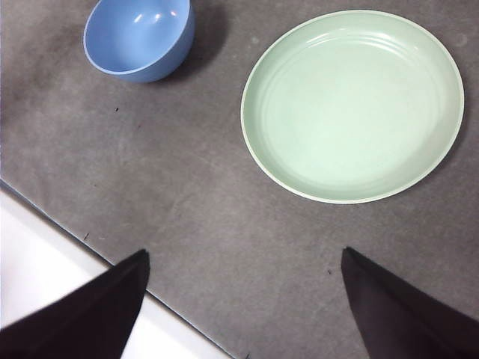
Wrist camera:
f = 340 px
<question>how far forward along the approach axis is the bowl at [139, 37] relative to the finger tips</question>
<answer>About 0.369 m.</answer>
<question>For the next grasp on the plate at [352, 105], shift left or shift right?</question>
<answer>Right.</answer>
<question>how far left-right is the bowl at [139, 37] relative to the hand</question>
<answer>Left 0.136 m.</answer>
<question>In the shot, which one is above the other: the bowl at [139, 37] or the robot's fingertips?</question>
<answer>The bowl at [139, 37].</answer>
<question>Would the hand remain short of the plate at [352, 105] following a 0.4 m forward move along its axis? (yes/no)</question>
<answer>No.</answer>
